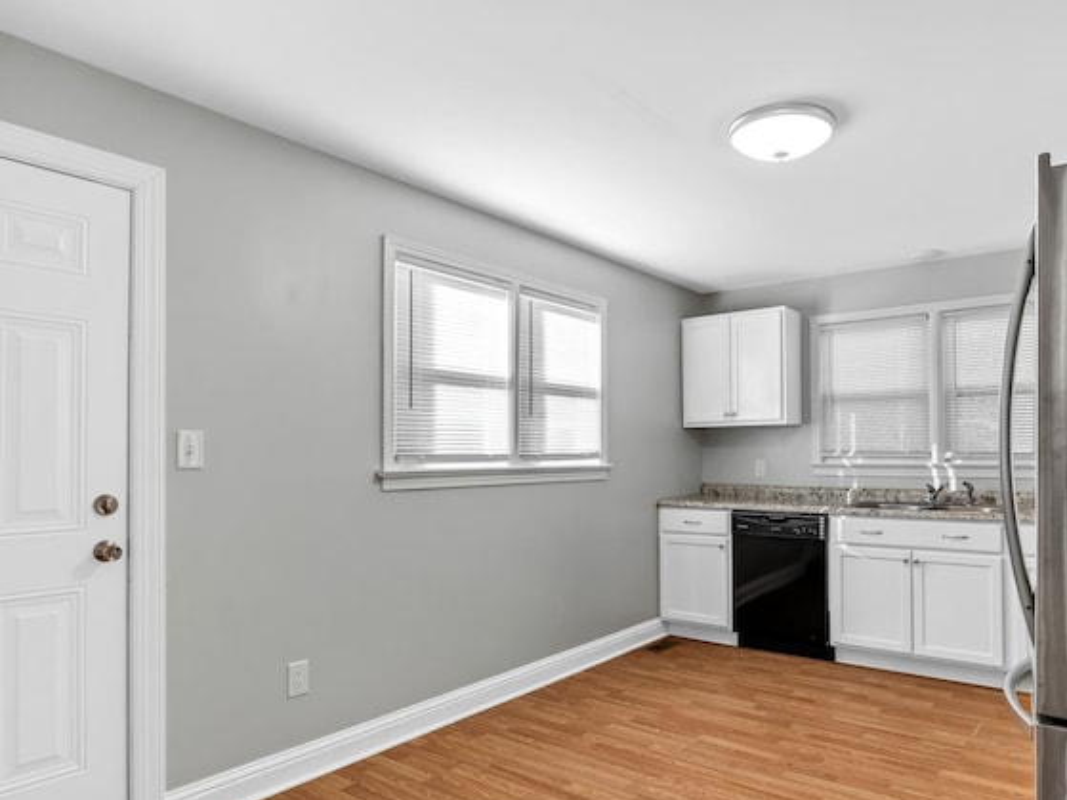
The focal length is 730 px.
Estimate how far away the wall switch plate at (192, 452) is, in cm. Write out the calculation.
Edges: (190, 429), (190, 469)
True size ≈ 13.2 cm
Apparent size = 469 − 429 = 40 px
Depth = focal length × true size ÷ apparent size = 730 × 13.2 ÷ 40 = 240.9 cm
